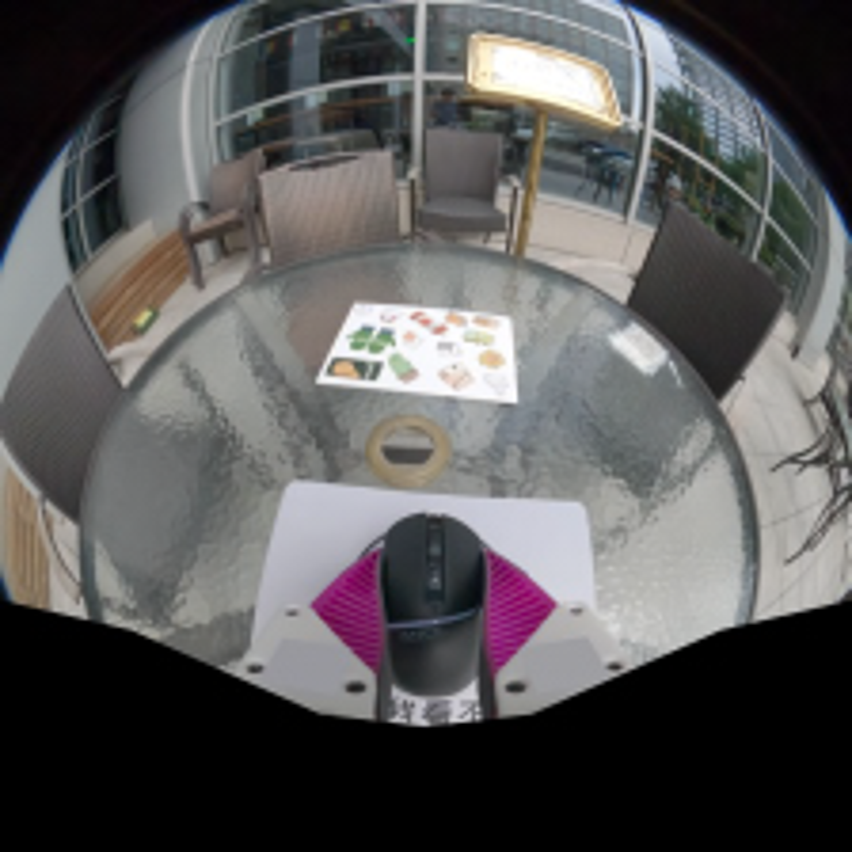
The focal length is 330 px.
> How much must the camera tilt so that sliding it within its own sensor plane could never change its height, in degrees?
about 36 degrees
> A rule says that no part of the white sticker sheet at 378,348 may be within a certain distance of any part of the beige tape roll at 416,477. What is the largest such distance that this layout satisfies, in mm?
about 37 millimetres
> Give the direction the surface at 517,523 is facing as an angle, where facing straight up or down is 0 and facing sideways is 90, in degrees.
about 1 degree
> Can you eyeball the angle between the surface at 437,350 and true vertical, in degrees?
about 89 degrees
